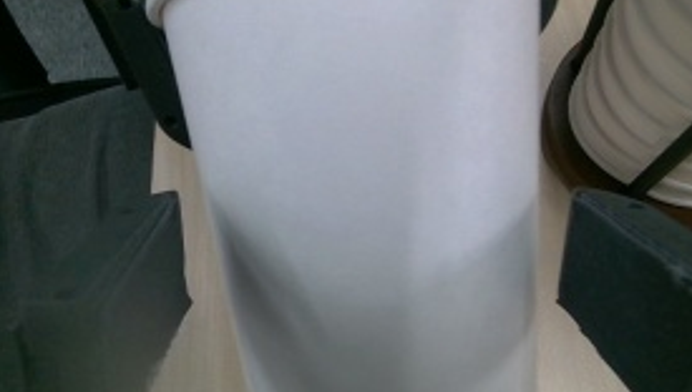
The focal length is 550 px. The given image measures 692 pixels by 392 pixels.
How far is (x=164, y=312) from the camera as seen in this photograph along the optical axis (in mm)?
81

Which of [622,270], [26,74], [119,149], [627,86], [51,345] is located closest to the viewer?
[51,345]

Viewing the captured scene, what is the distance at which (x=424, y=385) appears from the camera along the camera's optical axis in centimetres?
9.5

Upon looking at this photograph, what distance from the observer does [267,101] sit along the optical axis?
0.278ft

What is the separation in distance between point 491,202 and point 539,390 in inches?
5.95

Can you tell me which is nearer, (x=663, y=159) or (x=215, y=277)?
(x=663, y=159)

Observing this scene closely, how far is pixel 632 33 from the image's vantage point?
180 millimetres

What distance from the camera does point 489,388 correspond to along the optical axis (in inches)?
3.94

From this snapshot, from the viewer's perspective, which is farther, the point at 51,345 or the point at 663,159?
the point at 663,159

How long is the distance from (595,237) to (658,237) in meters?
0.01

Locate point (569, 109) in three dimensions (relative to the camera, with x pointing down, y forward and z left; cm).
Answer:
(-3.7, 23.7, -9.6)

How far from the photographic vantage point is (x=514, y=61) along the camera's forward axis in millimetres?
90

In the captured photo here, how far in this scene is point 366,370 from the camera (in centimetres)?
9.4

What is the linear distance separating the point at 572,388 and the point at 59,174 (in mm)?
305

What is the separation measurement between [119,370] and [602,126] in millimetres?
200

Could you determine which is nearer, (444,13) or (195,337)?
(444,13)

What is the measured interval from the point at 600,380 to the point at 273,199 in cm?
17.8

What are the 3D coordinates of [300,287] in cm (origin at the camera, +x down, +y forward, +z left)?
(1.5, 9.2, 0.8)

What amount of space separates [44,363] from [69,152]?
1.043 ft

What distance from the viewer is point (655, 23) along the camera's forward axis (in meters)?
0.17

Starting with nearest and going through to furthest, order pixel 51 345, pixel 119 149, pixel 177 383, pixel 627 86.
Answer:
pixel 51 345, pixel 627 86, pixel 177 383, pixel 119 149

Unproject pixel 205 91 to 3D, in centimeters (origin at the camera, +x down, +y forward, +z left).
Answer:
(-1.8, 9.2, 2.4)

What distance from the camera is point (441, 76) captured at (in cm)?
8.2
